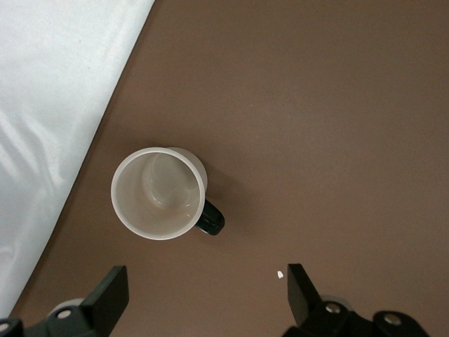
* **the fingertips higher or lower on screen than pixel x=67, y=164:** lower
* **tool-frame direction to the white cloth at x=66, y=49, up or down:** up
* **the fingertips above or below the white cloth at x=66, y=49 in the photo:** below
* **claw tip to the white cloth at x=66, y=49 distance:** 13 inches
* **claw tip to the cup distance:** 8 inches
